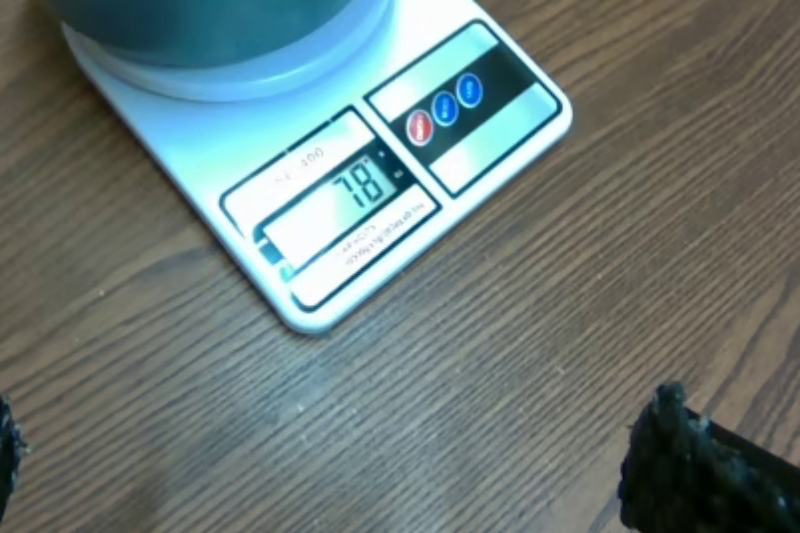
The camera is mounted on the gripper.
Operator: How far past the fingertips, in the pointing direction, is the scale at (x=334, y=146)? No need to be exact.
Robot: 0.17 meters.
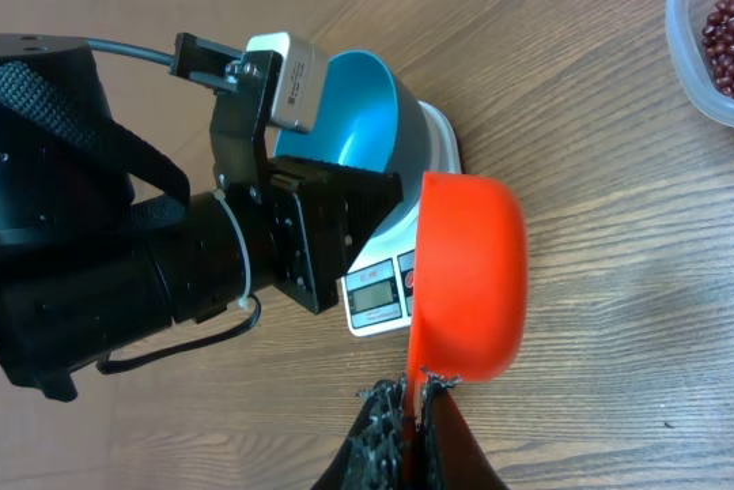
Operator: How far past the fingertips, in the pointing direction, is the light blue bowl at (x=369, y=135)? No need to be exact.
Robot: 0.36 meters.
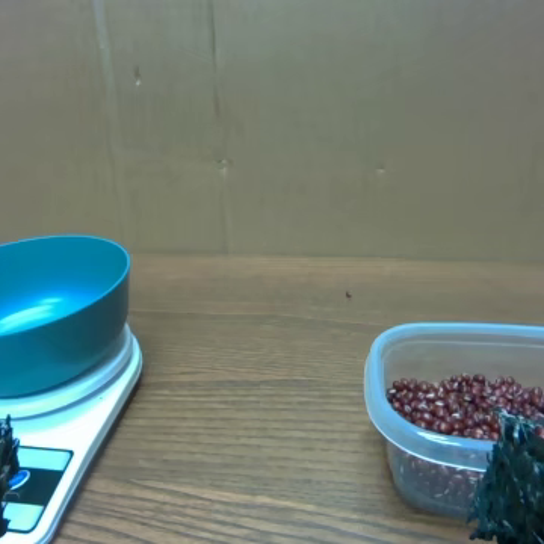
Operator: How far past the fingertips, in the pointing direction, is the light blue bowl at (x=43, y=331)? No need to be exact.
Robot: 0.19 meters.
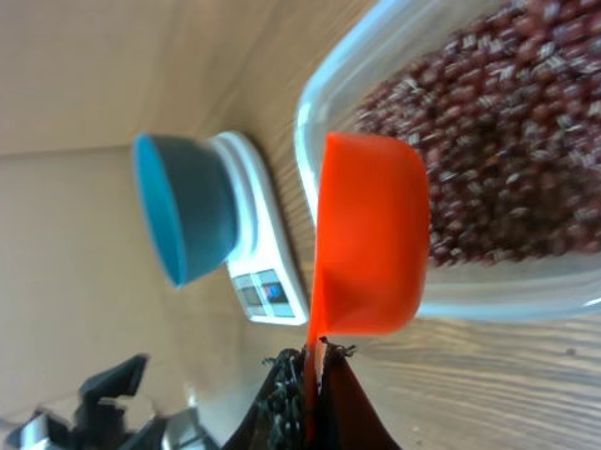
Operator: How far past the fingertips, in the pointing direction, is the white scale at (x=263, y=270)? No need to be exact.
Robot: 0.30 meters.
